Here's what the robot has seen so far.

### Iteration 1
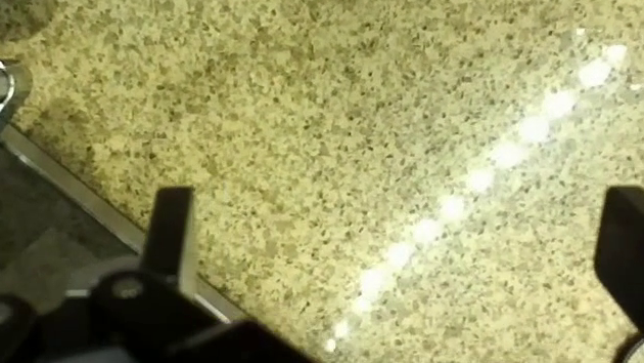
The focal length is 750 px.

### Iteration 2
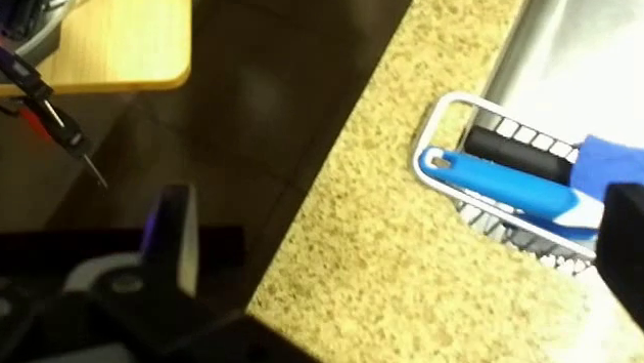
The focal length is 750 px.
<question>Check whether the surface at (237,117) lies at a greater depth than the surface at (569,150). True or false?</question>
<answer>true</answer>
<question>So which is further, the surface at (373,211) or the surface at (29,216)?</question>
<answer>the surface at (29,216)</answer>
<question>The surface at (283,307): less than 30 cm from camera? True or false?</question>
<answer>false</answer>
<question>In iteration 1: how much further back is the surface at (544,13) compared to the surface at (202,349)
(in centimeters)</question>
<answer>30.4 cm</answer>
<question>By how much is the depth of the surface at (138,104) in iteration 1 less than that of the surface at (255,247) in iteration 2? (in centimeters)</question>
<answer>110.3 cm</answer>
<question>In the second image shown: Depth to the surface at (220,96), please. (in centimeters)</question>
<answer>161.9 cm</answer>
